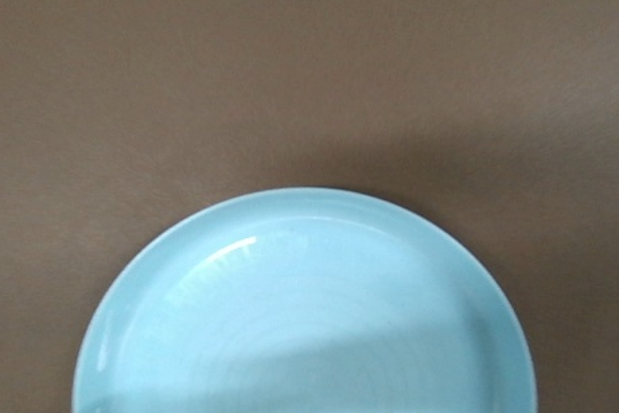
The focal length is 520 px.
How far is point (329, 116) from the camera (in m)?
0.211
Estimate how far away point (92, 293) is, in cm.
22.0
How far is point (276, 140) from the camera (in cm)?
21.2
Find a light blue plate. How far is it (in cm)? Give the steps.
Location: (299, 310)
Opposite edges: (87, 336), (526, 348)
Apparent size = sqrt((526 - 87)^2 + (348 - 336)^2) = 439 px
Actual size ≈ 17.5 cm
Distance = focal length * actual size / apparent size = 520 * 17.5 / 439 = 20.7 cm
